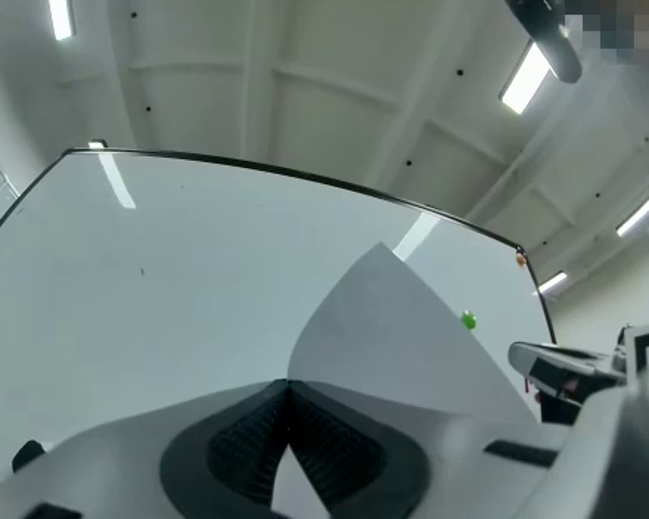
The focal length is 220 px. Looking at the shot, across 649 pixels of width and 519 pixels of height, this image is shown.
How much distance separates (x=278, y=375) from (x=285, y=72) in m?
2.608

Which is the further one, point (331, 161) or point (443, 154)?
point (331, 161)

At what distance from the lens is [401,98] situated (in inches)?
77.12

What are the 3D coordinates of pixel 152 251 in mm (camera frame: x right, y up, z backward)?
(-226, 13, -242)

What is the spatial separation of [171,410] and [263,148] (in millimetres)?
2899

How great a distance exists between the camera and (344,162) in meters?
2.654

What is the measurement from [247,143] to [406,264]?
8.868ft

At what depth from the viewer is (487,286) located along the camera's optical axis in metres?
0.384

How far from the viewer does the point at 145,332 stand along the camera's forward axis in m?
0.187

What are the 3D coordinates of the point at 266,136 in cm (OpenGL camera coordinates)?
(-65.6, 148.9, -242.3)

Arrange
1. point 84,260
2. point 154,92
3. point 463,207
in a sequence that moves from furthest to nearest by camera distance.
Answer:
1. point 463,207
2. point 154,92
3. point 84,260

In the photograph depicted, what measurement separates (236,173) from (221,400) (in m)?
0.361

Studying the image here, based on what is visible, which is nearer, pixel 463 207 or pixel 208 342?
pixel 208 342

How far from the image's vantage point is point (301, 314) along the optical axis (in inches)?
9.97

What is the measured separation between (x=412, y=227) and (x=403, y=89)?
227.5 centimetres

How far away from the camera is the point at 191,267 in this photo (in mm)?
247

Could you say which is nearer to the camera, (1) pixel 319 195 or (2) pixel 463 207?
(1) pixel 319 195

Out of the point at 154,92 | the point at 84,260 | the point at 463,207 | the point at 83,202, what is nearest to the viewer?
the point at 84,260

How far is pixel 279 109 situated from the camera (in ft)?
7.163

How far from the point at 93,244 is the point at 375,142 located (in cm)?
268.1

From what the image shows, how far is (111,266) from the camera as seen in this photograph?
21.2 centimetres

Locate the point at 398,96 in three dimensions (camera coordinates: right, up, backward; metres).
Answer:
(0.783, 1.609, -1.945)

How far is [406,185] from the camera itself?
8.891 ft
